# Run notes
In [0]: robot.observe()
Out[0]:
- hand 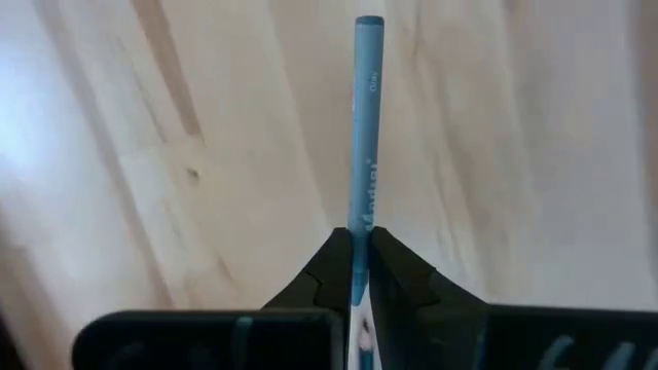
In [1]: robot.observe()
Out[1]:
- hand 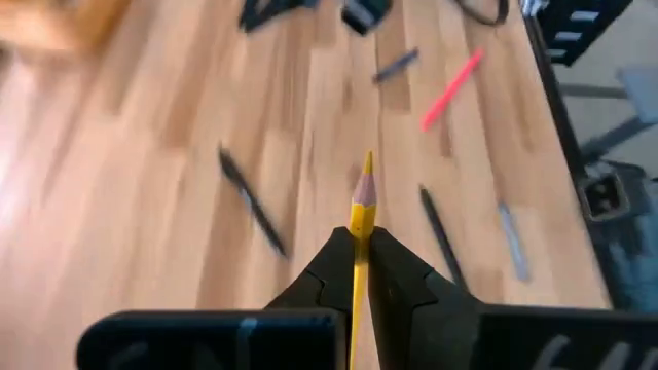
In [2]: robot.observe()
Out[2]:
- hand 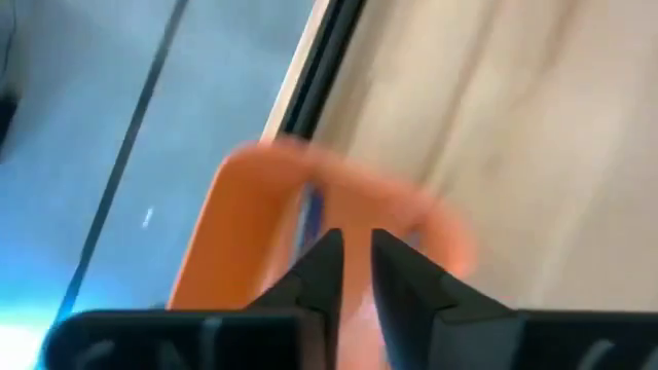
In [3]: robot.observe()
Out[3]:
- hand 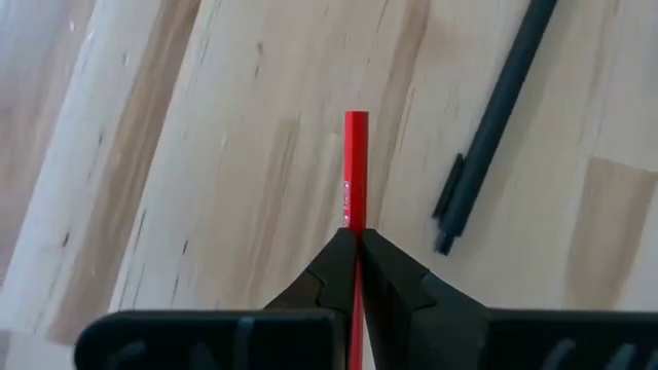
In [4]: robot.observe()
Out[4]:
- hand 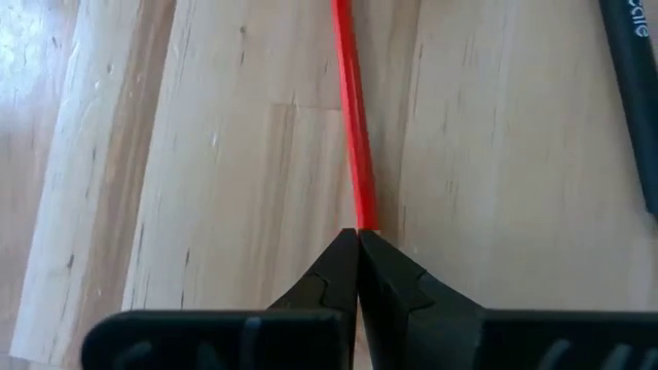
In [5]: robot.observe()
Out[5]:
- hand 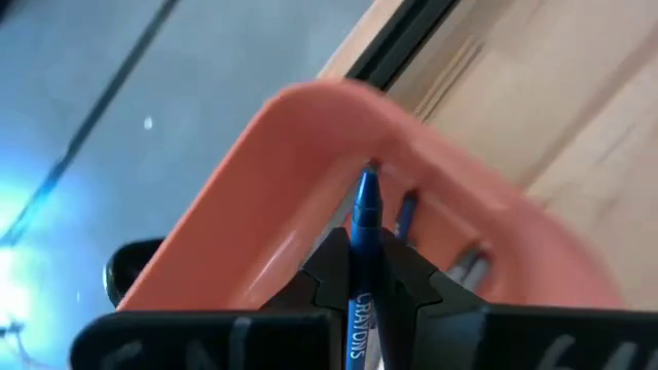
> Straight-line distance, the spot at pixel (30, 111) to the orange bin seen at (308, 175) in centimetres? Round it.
Roughly 220 cm.
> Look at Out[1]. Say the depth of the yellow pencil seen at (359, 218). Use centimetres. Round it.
Roughly 10 cm.
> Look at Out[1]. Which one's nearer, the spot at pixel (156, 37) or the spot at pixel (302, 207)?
The spot at pixel (302, 207).
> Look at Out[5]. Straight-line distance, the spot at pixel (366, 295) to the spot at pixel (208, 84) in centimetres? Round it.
Roughly 143 cm.
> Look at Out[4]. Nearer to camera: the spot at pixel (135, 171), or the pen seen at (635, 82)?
The pen seen at (635, 82).
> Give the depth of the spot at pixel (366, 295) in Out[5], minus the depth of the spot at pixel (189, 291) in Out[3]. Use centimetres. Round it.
-5 cm.
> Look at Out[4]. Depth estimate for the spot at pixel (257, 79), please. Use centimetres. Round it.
Roughly 13 cm.
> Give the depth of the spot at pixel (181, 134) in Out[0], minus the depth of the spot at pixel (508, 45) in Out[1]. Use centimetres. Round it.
-33 cm.
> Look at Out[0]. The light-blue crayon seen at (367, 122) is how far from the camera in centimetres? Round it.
Roughly 9 cm.
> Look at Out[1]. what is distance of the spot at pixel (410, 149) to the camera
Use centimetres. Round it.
Roughly 40 cm.
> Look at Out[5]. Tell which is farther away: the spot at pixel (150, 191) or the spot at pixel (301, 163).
The spot at pixel (150, 191).
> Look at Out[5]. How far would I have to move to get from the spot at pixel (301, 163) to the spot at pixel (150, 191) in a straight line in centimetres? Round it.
Roughly 142 cm.
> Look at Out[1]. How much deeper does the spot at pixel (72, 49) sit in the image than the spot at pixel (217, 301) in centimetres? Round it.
Roughly 11 cm.
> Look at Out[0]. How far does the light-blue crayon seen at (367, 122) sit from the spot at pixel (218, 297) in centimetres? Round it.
Roughly 13 cm.
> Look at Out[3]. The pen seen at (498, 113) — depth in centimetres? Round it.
Roughly 15 cm.
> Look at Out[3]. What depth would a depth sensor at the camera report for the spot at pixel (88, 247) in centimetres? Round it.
Roughly 14 cm.
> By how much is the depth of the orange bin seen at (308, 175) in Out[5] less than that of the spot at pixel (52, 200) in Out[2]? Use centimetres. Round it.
155 cm.
